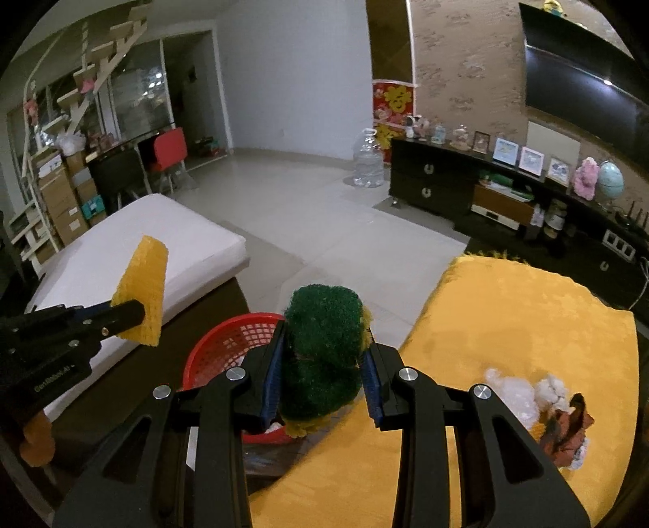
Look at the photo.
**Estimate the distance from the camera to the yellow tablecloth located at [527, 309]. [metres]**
About 0.35 m.

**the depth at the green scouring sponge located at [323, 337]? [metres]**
About 0.09 m.

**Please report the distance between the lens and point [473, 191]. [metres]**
About 1.11 m.

